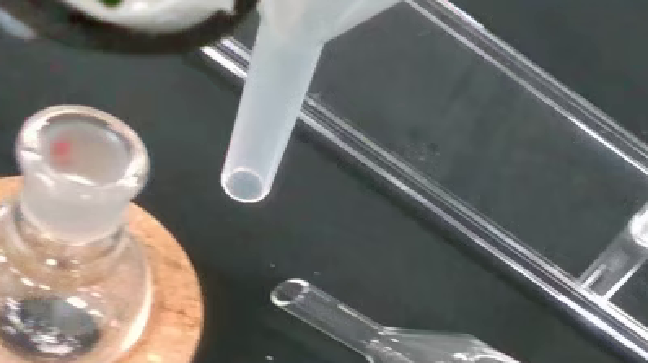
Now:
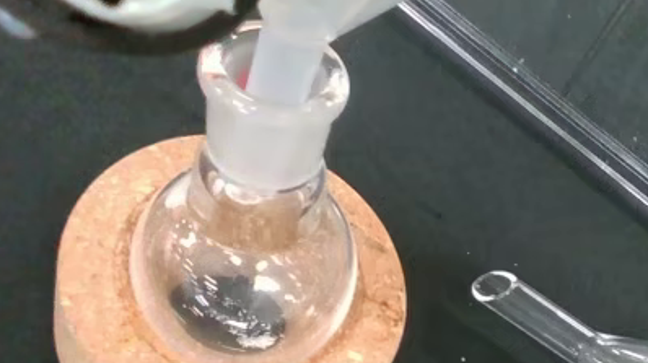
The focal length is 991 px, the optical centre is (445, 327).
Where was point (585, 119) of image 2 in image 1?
[379, 143]
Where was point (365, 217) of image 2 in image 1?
[162, 239]
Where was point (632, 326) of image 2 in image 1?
[420, 320]
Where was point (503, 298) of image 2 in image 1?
[298, 302]
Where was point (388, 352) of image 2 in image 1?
[185, 353]
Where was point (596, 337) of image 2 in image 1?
[379, 330]
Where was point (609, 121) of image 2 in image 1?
[402, 143]
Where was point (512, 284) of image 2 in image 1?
[304, 289]
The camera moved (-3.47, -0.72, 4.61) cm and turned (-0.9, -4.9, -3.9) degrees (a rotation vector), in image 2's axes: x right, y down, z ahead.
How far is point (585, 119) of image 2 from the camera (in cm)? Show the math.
Same point in image 1: (379, 143)
Lens distortion: small
Without the rotation = (379, 143) rotated by (0.9, 4.9, 3.9) degrees = (477, 126)
Disparity in x = 477 - 585 = -108 px
Pixels from centre = 477 - 445 = 32 px
Depth = (focal length × move right - pixels from centre × move ahead) / disparity = (991 × (-3.47) - 32 × 4.61) / (-108) = (-3438.77 - 147.52) / (-108) = -3586.29 / (-108) = 33.2 cm
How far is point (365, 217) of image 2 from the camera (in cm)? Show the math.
Same point in image 1: (162, 239)
Lens distortion: small
Without the rotation = (162, 239) rotated by (0.9, 4.9, 3.9) degrees = (258, 209)
Disparity in x = 258 - 365 = -107 px
Pixels from centre = 258 - 445 = -187 px
Depth = (focal length × move right - pixels from centre × move ahead) / disparity = (991 × (-3.47) - (-187) × 4.61) / (-107) = (-3438.77 - (-862.07)) / (-107) = -2576.7 / (-107) = 24.1 cm
